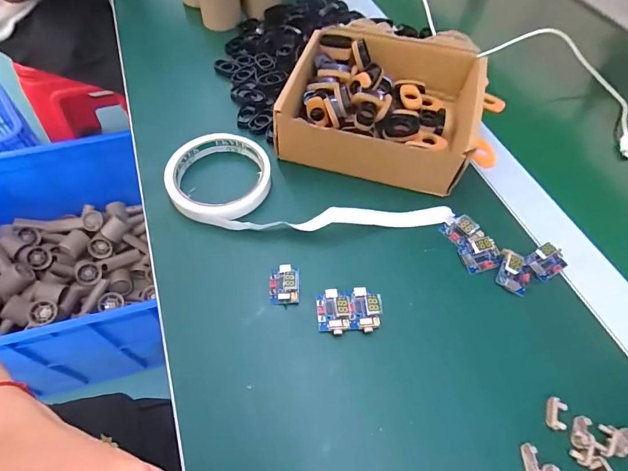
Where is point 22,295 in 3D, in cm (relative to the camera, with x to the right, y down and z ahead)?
(-65.2, 13.5, 82.1)

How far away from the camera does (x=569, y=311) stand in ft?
0.959

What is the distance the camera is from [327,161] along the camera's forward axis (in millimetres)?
348

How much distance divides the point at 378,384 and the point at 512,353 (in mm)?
98

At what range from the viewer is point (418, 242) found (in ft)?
1.044

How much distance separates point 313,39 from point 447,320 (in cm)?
28.8

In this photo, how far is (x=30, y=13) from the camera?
68.9 cm

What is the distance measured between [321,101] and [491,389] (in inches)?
10.82

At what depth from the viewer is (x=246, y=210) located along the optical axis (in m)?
0.321

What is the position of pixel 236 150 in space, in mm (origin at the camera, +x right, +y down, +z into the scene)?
(-76, -82, 366)

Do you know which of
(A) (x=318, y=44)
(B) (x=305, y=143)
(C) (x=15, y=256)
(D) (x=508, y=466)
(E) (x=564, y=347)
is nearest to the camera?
(D) (x=508, y=466)

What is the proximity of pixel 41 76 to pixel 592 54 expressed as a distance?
4.727 ft

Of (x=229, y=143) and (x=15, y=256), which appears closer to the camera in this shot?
(x=229, y=143)

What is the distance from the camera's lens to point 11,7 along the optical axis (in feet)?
2.234

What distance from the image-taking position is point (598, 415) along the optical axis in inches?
9.80

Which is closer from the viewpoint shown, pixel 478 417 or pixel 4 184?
pixel 478 417

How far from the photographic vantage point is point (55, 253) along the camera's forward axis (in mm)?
914

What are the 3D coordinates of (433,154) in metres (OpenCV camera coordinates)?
(0.094, -0.064, 0.308)

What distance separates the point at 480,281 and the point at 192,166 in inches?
10.82

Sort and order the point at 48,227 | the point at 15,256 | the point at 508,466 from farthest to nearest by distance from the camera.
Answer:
the point at 48,227 → the point at 15,256 → the point at 508,466

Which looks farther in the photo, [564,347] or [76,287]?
[76,287]

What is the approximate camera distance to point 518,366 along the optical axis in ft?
0.879

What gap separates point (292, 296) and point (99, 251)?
2.754 ft
